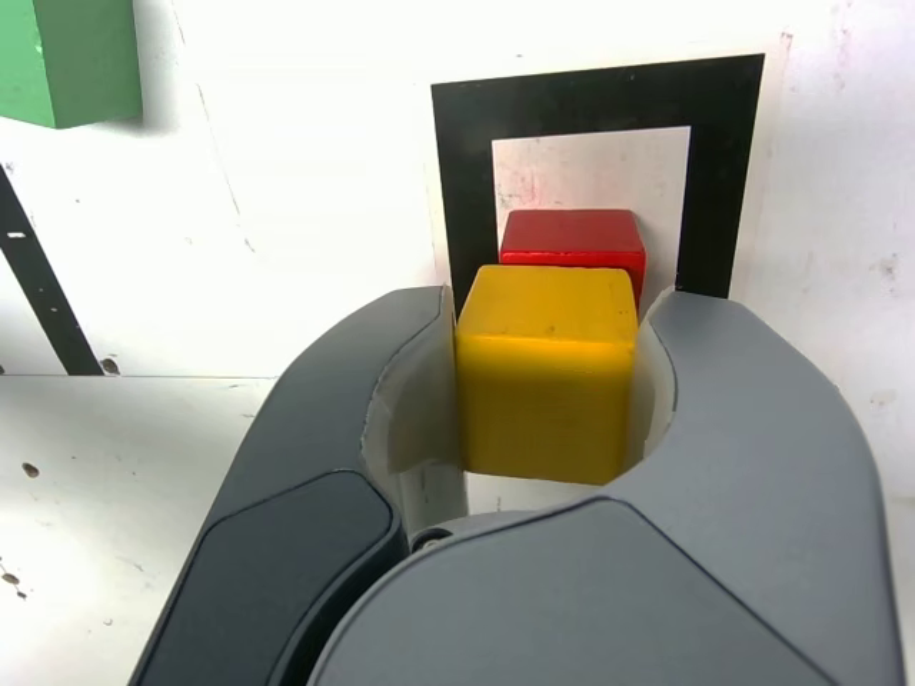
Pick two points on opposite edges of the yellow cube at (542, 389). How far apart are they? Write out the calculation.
Real span ≈ 5.3 cm
Opposite edges: (538, 479), (549, 266)
Apparent span = √((549 - 538)² + (479 - 266)²) = 213 px
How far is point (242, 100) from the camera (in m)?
0.186
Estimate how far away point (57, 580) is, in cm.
35.4
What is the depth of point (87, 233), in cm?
22.1
